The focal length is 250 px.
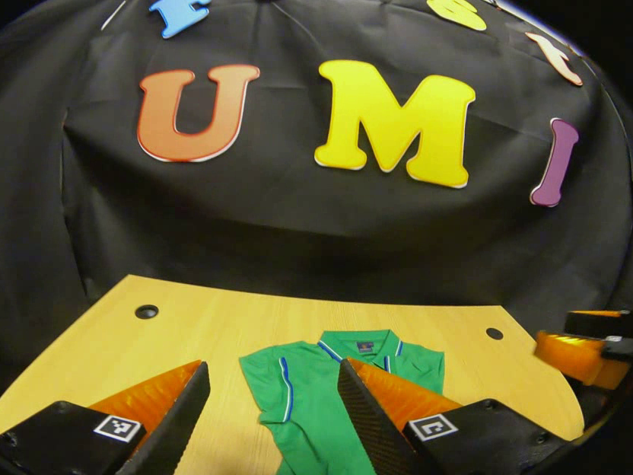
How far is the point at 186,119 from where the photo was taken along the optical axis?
0.373 m

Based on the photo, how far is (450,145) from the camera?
457 mm

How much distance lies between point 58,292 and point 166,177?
59.3cm

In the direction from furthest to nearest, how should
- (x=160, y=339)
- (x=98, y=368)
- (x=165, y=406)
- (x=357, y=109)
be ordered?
(x=357, y=109) > (x=160, y=339) > (x=98, y=368) > (x=165, y=406)

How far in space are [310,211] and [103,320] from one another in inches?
18.57

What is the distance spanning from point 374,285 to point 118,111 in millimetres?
760

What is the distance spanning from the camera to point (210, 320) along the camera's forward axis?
1.245 feet

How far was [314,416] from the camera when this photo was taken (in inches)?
9.14

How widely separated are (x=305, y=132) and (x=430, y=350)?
1.674 feet

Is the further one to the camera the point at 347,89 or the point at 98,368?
the point at 347,89

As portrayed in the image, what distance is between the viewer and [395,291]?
598 millimetres

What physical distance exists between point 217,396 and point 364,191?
0.476m

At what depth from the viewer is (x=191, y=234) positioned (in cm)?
46.8

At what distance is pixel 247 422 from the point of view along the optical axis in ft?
0.695

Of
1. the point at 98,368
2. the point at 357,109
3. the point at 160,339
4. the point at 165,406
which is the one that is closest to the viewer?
the point at 165,406

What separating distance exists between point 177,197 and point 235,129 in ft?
0.645

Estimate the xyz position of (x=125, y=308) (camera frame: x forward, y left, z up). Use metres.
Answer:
(0.335, 0.352, -0.156)

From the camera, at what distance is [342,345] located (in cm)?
37.1

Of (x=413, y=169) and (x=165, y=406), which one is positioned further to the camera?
(x=413, y=169)

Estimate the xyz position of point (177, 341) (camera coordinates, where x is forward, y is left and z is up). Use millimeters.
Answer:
(312, 215, -194)

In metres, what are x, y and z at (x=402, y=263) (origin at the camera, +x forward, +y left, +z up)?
(0.569, -0.212, -0.070)

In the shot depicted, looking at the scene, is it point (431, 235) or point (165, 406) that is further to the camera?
point (431, 235)

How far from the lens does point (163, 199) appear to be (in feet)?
1.399
